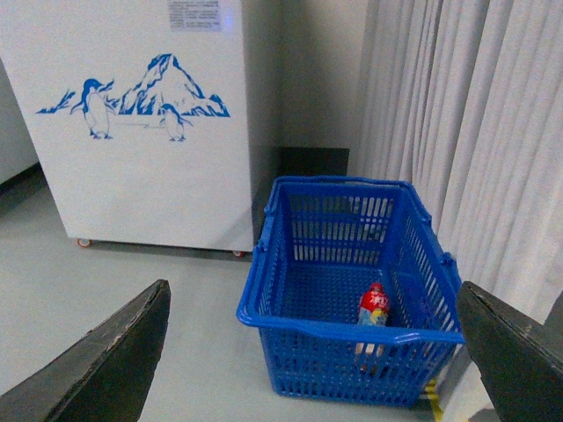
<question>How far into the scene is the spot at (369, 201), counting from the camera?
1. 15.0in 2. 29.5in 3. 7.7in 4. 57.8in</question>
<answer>2</answer>
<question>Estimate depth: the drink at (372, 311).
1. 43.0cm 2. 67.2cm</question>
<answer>2</answer>
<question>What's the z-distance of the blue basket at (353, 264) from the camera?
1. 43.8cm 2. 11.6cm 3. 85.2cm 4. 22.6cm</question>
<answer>3</answer>
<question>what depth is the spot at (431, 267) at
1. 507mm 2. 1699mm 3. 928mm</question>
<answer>1</answer>
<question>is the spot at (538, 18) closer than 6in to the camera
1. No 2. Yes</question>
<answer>1</answer>
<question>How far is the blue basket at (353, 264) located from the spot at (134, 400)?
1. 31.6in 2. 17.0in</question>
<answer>1</answer>
